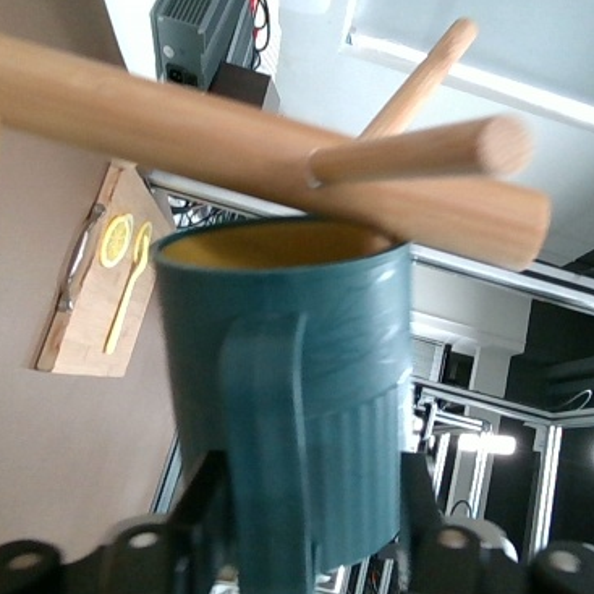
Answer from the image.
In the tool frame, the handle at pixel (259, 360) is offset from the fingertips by 0.01 m left, 0.04 m up and 0.02 m back.
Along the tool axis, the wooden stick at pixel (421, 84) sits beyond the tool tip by 0.05 m.
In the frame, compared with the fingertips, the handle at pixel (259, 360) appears higher.
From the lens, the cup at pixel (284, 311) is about 0.15 m away.
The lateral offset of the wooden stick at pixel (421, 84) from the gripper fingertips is 0.03 m right.
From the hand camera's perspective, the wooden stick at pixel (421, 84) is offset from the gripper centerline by 0.11 m up.
